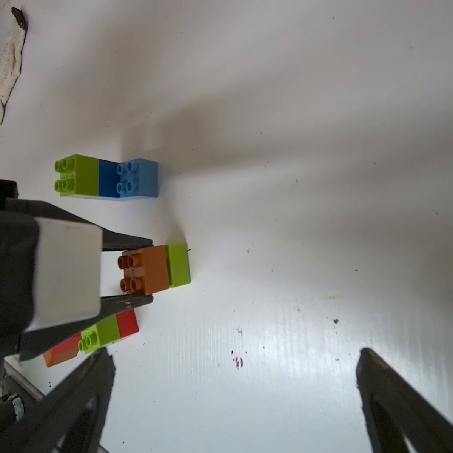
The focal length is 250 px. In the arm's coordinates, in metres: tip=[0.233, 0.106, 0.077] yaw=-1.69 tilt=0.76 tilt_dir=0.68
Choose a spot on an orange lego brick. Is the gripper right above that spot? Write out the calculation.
Orange lego brick: pixel (143, 265)
Going straight down, the gripper lands at: (300, 317)
Gap right in the picture ~ -0.102 m
Gap up in the picture ~ 0.025 m
Picture right, in the arm's axes = (cos(yaw), sin(yaw)) = (cos(-1.69), sin(-1.69)) = (-0.119, -0.993)
Picture up, in the arm's axes = (-sin(yaw), cos(yaw)) = (0.993, -0.119)
Move = gap right * picture right + gap up * picture up = -0.102 * (-0.119, -0.993) + 0.025 * (0.993, -0.119) = (0.037, 0.098) m
Goal = tip + move = (0.233, 0.106) + (0.037, 0.098) = (0.270, 0.204) m
Length of the move = sqrt(0.037**2 + 0.098**2) = 0.105 m
Lined up (within 0.02 m)? 0.105 >= 0.02, so no
